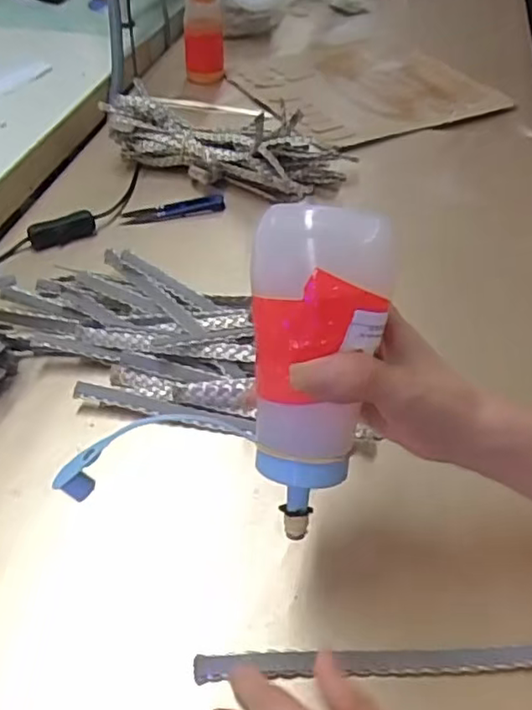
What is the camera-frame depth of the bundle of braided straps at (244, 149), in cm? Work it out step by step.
Opposite edges: (103, 110), (356, 159)
Physical size parallel to the image plane ≈ 26.8 cm
Size in the image = √((356 − 103)² + (159 − 110)²) = 258 px
Focal length ≈ 630 px
Distance = focal length × physical size ÷ size in the image = 630 × 26.8 ÷ 258 = 65.4 cm
